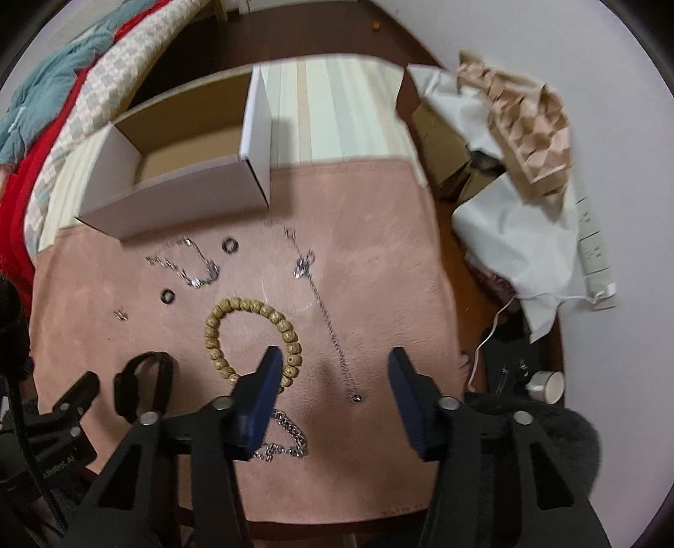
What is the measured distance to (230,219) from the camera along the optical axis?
209 millimetres

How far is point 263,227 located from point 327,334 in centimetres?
10.1

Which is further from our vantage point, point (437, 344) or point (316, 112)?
point (316, 112)

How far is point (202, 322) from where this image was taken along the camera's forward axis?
192 mm

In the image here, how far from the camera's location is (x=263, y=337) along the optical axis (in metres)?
0.191

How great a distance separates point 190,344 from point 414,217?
21.8 cm

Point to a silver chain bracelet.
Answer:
(282, 439)

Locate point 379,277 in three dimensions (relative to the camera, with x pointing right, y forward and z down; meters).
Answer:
(0.034, 0.200, -0.007)

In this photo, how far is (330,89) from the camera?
0.796 ft

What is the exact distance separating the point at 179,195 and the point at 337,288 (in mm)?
146

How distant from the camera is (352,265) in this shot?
0.201 metres

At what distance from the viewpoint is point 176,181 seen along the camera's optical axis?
0.148m

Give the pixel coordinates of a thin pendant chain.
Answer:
(329, 320)

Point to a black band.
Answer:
(143, 386)

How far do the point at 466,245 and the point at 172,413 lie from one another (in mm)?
671

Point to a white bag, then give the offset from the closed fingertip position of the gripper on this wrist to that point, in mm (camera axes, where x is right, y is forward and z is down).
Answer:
(513,240), offset (412, 363, -142)

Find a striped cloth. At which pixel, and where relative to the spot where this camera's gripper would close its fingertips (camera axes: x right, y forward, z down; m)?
(346, 113), offset (0.010, 0.104, -0.221)

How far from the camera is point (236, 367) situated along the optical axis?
0.610 feet

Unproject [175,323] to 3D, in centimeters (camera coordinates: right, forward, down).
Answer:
(-13.7, 19.2, 3.2)

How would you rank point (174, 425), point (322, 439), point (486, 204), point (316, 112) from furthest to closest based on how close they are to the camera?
1. point (486, 204)
2. point (316, 112)
3. point (322, 439)
4. point (174, 425)

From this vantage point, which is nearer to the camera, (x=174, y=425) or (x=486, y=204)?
(x=174, y=425)

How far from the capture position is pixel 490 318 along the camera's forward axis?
2.046ft

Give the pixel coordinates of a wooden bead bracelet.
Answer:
(252, 337)
